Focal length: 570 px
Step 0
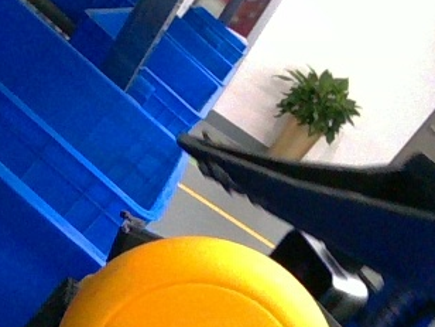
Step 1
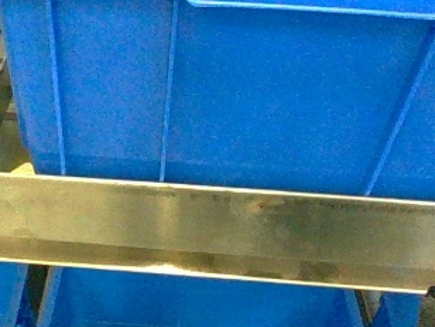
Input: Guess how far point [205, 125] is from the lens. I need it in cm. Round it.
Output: 35 cm.
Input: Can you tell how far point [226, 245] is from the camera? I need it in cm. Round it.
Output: 38 cm.
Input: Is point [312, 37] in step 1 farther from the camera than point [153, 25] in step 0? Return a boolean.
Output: False
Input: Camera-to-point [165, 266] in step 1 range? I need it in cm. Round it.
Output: 37 cm.
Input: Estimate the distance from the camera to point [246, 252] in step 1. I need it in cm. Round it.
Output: 39 cm.
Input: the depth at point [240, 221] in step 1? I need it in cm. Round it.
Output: 37 cm.
